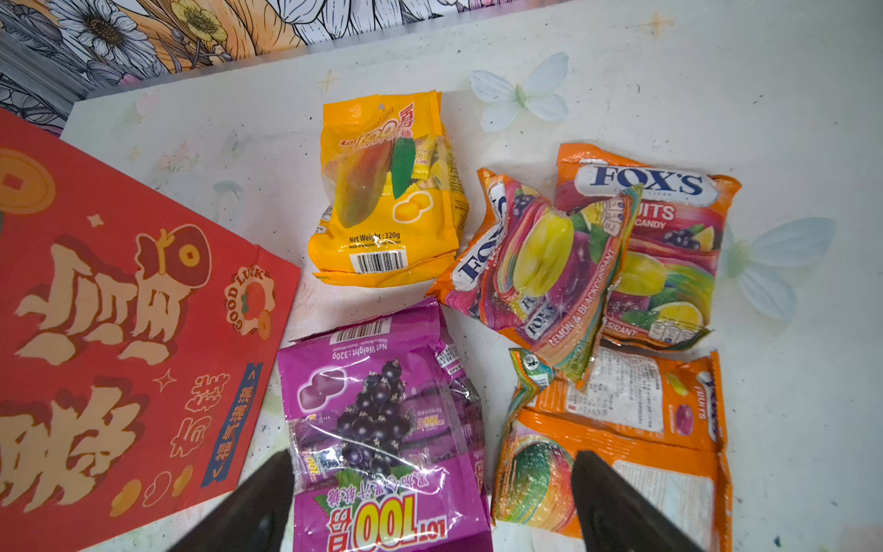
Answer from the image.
In a horizontally mirrored copy of this shot, the orange-and-white packet seen at [621, 430] sits on which side of the yellow packet seen at [387, 191], right or left? -> left
Would shifting the yellow packet seen at [387, 191] a little to the right in the picture bring it closer to the orange-and-white packet seen at [621, 430] there? -> yes
Trimming the image from the top edge downward, which of the purple grape packet seen at [382, 406] or the yellow packet seen at [387, 191] stays visible longer? -> the purple grape packet
If this image were a map with north pointing down, which of the yellow packet seen at [387, 191] or the purple grape packet seen at [382, 406] would lie further north? -> the purple grape packet
